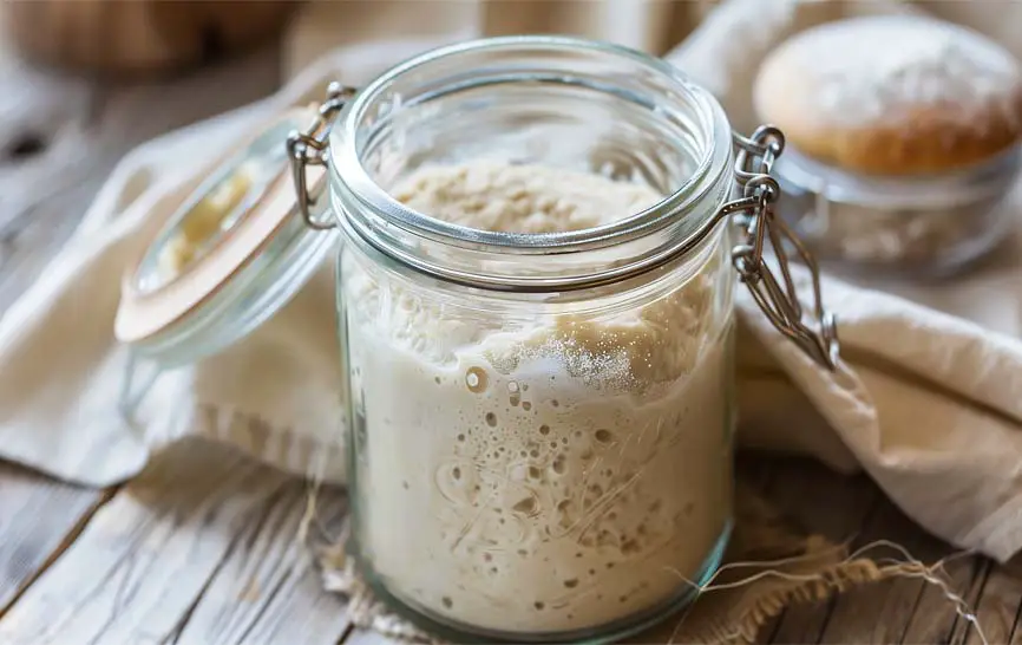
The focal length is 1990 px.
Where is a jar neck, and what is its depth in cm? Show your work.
Pixel: (535, 129)
Opposite edges: (333, 157), (729, 157)
Size in the image = 729 - 333 = 396 px
Actual size ≈ 9.9 cm
Distance = focal length × actual size / size in the image = 1990 × 9.9 / 396 = 49.8 cm
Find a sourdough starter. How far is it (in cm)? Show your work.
Pixel: (537, 427)
Opposite edges: (491, 164), (572, 629)
Size in the image = √((572 - 491)² + (629 - 164)²) = 472 px
Actual size ≈ 11.2 cm
Distance = focal length × actual size / size in the image = 1990 × 11.2 / 472 = 47.2 cm
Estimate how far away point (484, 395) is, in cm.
45.5
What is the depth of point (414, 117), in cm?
51.0
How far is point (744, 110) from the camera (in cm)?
62.0
